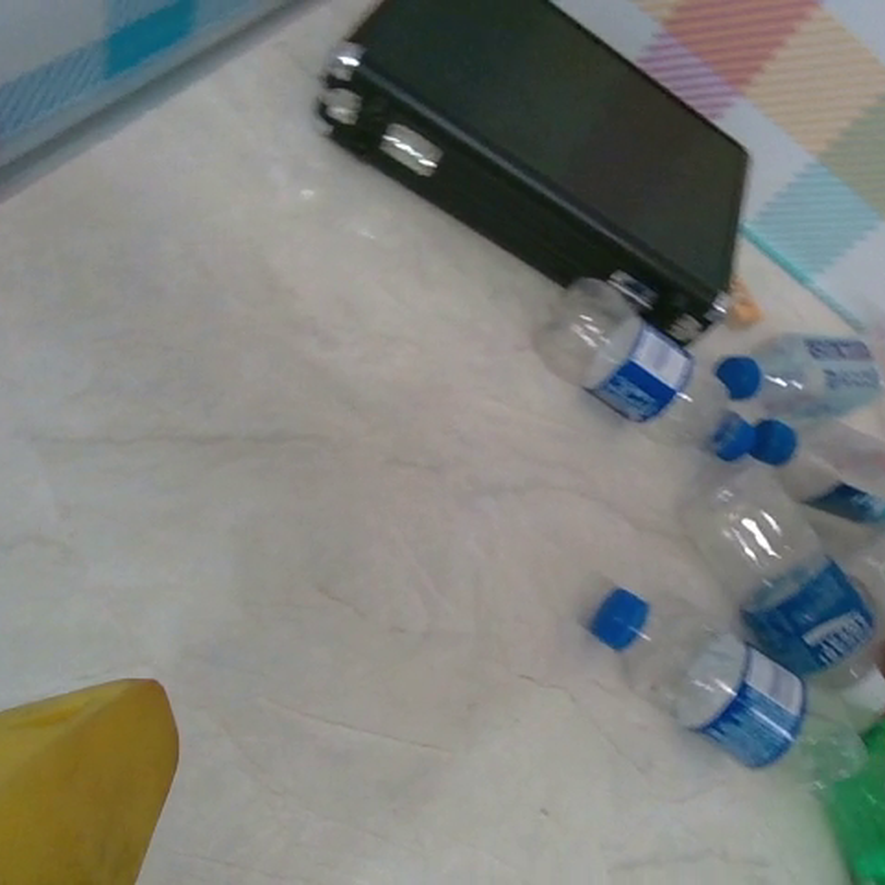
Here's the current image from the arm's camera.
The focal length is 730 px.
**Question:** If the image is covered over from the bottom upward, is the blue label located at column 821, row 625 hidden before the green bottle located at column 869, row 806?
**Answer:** no

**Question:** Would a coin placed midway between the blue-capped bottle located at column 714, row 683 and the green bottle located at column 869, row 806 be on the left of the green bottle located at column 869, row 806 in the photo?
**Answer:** yes

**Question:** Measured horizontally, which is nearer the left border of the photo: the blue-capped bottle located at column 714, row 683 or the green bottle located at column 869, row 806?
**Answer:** the blue-capped bottle

